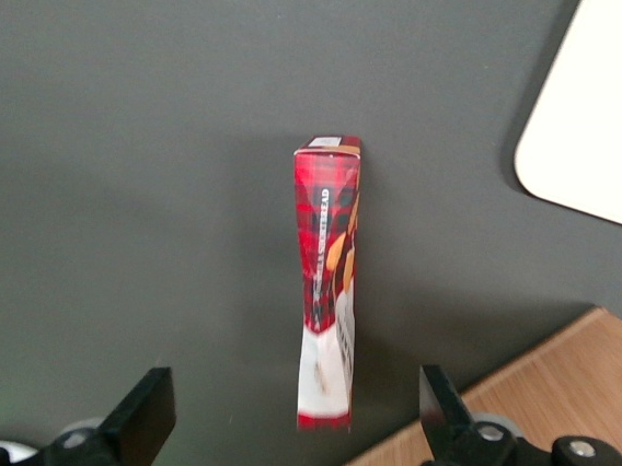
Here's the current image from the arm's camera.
Q1. Estimate depth: the box at x=326, y=333. Use mm.
A1. 285 millimetres

Q2. Along the viewing direction, how far away is the spot at x=318, y=101? Use mm.
A2. 346 millimetres

Q3. Estimate the distance between the camera and the spot at x=514, y=253. Use mm.
A3. 372 millimetres

Q4. The spot at x=366, y=251 is it farther from camera than the spot at x=345, y=301? Answer yes or no.
A4. Yes

Q5. The spot at x=105, y=170 is how far from the camera? Use mm.
A5. 376 millimetres

Q6. How far off is the spot at x=598, y=407 from whoever took this picture? Use mm.
A6. 305 millimetres

Q7. Tell me the distance from the camera to the spot at x=589, y=91. Use mm.
A7. 326 millimetres

Q8. Estimate the distance that separates the spot at x=366, y=251 and the box at x=326, y=333. Use mm.
A8. 115 millimetres

